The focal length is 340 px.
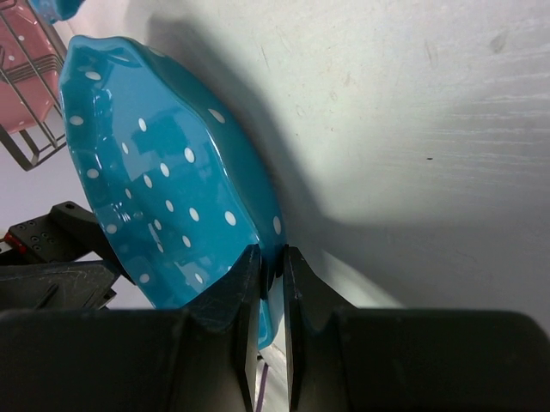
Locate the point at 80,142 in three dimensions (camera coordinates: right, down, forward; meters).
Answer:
(-0.131, -0.042, 0.230)

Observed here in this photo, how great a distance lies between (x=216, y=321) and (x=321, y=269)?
100 millimetres

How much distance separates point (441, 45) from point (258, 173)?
84 mm

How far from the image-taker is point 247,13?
105mm

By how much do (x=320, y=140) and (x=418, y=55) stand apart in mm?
45

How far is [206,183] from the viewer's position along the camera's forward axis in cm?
17.4

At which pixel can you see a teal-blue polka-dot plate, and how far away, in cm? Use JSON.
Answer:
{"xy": [155, 172], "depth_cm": 20.9}

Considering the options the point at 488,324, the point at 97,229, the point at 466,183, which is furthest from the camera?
the point at 97,229

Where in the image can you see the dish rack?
[26,129]

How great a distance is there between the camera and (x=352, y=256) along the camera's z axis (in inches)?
5.18

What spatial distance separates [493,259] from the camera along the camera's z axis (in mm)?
78

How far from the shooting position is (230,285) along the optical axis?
0.10 m

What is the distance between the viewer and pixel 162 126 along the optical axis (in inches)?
6.95

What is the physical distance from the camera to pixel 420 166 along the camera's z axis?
3.22 inches

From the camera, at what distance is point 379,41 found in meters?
0.07

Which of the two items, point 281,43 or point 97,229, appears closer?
point 281,43

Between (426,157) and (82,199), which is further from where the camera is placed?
(82,199)

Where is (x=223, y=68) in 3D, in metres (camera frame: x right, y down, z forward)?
(-0.019, -0.055, 0.137)

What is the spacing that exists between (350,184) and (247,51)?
5.8 centimetres
